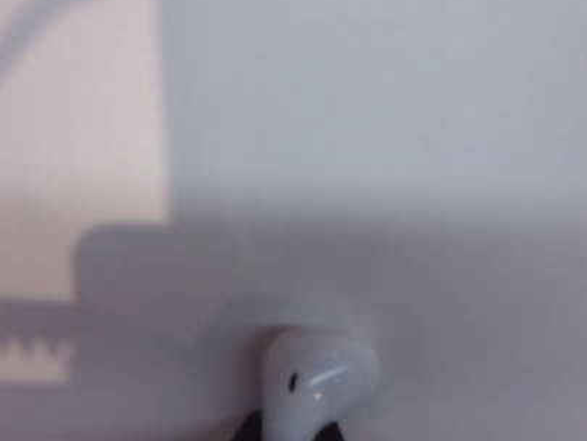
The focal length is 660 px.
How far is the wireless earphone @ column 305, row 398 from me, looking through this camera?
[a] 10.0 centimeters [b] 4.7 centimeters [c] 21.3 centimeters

a

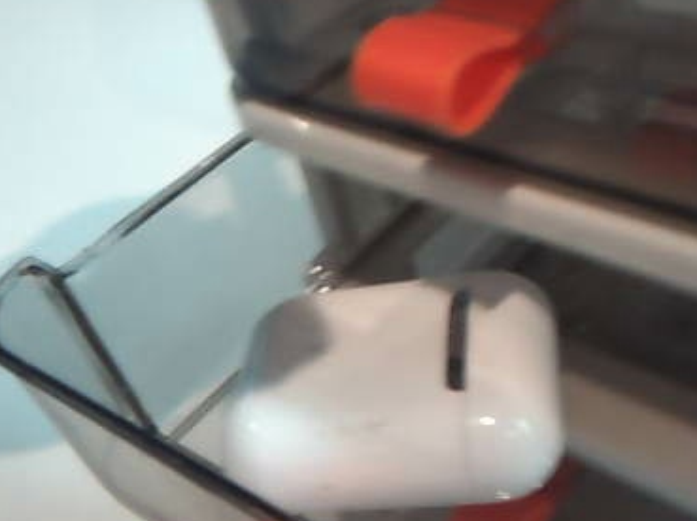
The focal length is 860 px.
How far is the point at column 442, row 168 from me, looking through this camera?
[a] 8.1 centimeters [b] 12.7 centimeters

b

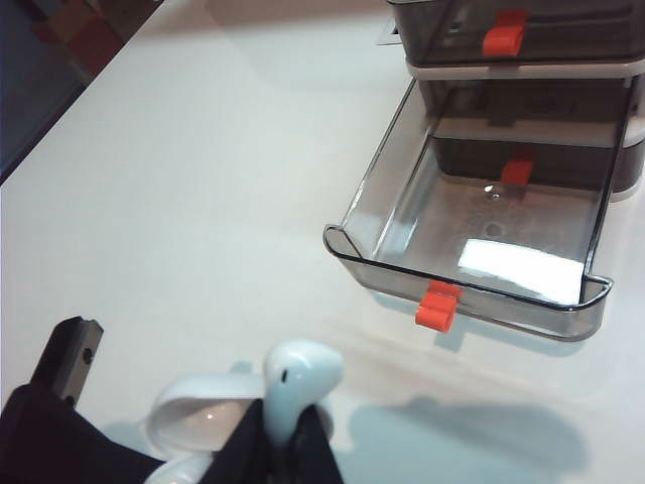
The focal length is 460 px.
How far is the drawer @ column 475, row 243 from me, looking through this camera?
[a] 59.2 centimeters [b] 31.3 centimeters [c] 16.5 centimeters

b

